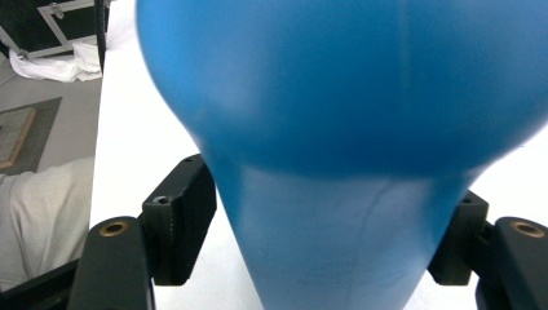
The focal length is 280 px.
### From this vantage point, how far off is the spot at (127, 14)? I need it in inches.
Around 19.3 in.

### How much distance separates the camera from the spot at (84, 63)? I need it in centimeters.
Maybe 161.7 cm.

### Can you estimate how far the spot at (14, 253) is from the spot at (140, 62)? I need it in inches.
Around 11.2 in.

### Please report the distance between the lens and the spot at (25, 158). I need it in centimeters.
That's 120.6 cm.

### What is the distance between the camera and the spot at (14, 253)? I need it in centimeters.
Depth: 34.8 cm.

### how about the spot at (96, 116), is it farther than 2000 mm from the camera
No.

